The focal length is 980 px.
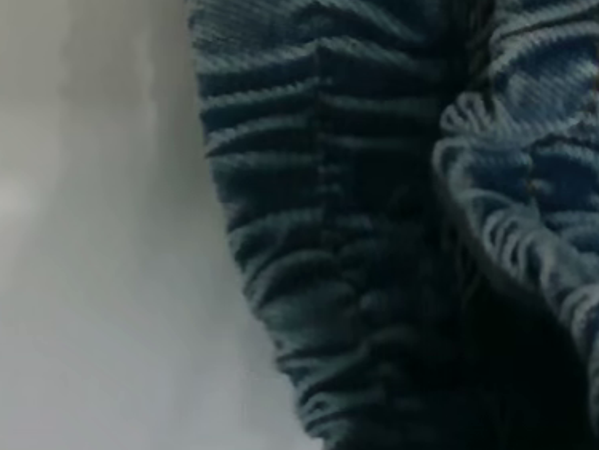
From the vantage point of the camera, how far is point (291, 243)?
16.8 cm

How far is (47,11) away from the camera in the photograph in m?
0.165

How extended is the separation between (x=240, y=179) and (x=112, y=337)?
4.1cm

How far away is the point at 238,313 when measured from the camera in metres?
0.189

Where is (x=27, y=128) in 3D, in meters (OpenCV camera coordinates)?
(-0.046, -0.016, 0.167)

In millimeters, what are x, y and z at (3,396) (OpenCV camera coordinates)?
(-54, 31, 176)

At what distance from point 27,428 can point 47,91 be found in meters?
0.062

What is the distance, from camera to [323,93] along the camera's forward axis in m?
0.169

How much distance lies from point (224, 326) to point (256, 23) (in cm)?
5.9

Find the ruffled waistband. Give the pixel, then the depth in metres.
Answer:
(357, 216), 0.170 metres

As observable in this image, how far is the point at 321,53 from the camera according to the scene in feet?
0.549

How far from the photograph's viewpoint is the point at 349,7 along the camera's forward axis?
168mm

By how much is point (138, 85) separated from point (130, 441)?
68 millimetres

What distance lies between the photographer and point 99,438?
0.184 m

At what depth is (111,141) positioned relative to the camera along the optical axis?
6.83 inches
